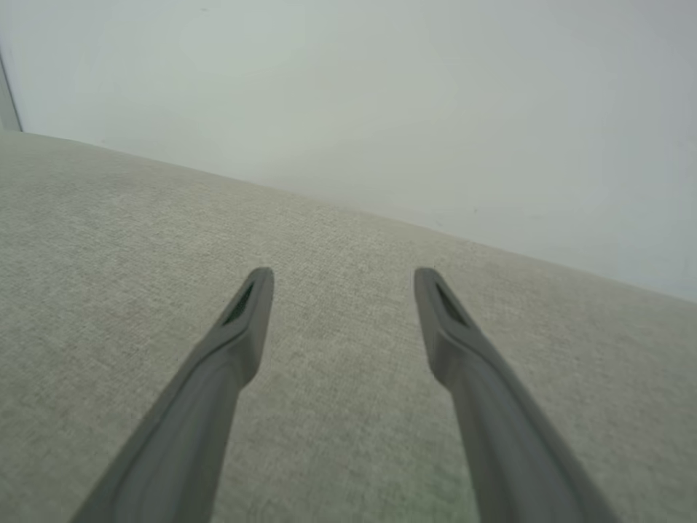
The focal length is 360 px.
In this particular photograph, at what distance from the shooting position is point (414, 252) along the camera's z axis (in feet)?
0.805

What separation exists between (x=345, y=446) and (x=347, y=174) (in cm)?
42.8

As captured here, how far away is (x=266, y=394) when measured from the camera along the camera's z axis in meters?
0.127

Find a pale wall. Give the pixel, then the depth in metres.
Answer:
[384,108], 0.446 metres

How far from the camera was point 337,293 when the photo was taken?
186 mm

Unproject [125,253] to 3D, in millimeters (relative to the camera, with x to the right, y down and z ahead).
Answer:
(-125, -4, 194)

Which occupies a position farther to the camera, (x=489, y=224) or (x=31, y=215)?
(x=489, y=224)

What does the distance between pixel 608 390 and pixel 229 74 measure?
565 millimetres

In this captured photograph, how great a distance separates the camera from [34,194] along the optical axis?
250mm

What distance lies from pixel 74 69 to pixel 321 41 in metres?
0.525

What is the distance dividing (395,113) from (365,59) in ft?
0.246

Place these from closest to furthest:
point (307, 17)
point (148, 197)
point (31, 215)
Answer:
point (31, 215), point (148, 197), point (307, 17)

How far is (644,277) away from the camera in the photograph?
0.413 meters

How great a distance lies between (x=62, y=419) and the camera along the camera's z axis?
109mm

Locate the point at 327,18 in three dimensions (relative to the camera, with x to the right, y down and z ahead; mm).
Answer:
(-26, -298, 428)

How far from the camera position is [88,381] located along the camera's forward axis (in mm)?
123

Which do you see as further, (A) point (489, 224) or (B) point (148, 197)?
(A) point (489, 224)

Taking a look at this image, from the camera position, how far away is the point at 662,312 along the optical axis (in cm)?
22.4
